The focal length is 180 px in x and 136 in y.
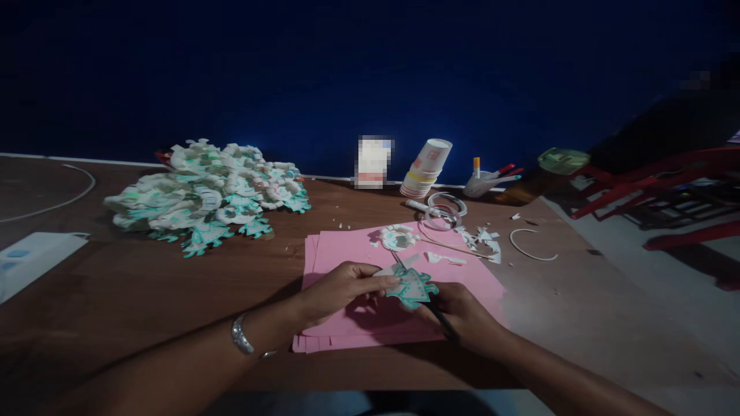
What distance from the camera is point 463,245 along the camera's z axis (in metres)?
0.376

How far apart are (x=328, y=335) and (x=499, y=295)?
0.925ft

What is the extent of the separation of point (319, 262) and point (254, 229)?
0.154m

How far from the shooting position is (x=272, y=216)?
388mm

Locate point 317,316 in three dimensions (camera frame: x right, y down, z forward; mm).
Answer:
(-52, 161, 210)

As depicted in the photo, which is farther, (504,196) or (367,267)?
(504,196)

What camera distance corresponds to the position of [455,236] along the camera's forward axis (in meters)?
0.393

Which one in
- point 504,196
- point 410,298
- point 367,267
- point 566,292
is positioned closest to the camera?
point 410,298

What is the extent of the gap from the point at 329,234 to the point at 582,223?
82.24 inches

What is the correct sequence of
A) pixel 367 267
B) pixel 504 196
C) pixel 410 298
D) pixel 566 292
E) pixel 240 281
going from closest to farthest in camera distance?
pixel 410 298 → pixel 367 267 → pixel 240 281 → pixel 566 292 → pixel 504 196

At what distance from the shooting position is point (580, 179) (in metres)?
1.979

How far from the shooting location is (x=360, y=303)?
0.901 ft

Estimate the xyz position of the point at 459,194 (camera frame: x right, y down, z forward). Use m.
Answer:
(0.272, -0.059, 0.521)

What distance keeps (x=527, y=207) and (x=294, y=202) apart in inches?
23.61

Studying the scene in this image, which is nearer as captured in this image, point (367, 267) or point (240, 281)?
point (367, 267)

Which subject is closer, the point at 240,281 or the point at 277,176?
the point at 240,281

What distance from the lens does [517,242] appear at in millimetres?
398

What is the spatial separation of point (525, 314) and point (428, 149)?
15.69 inches

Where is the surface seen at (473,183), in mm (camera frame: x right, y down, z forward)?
(284, -90, 475)

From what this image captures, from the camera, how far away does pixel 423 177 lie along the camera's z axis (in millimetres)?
420

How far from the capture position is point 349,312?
26.7 cm

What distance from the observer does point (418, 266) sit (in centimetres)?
33.1

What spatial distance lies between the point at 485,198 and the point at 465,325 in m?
0.444
